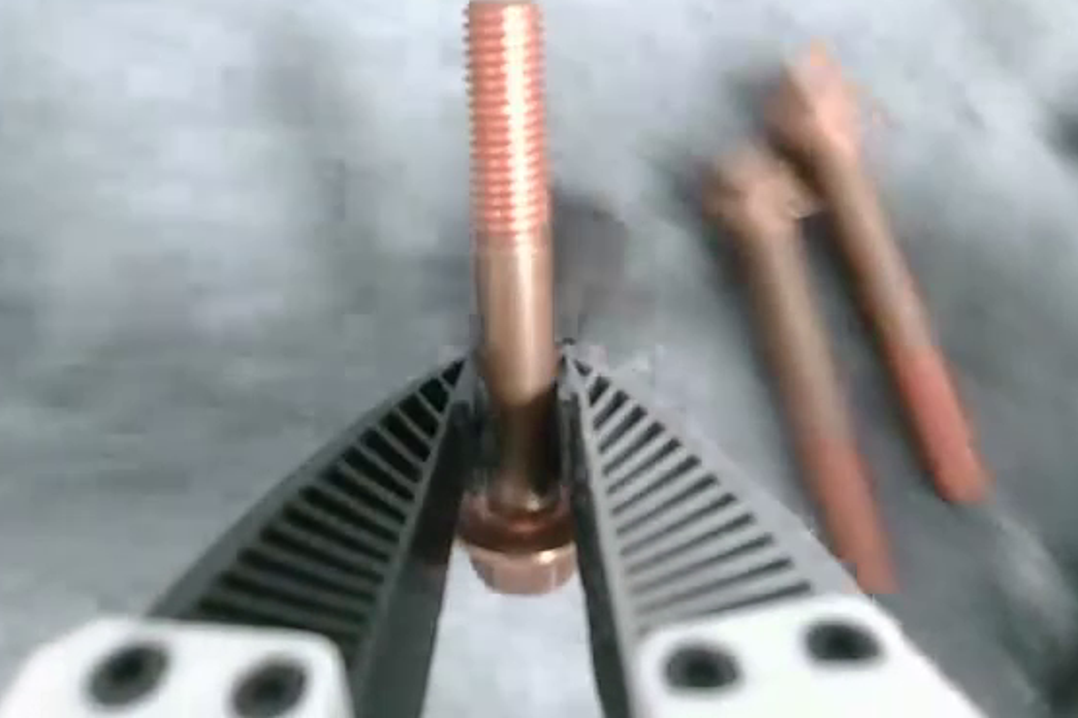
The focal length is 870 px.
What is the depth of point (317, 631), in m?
0.081
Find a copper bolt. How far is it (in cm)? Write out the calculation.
Position in the image: (508, 158)
Edges: (484, 0), (520, 593)
Size in pixels = sqrt((520 - 484)**2 + (593 - 0)**2) = 594 px
Actual size ~ 7.9 cm
Depth = focal length * actual size / size in pixels = 870 * 7.9 / 594 = 11.6 cm
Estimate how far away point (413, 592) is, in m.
0.095
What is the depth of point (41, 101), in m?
0.144
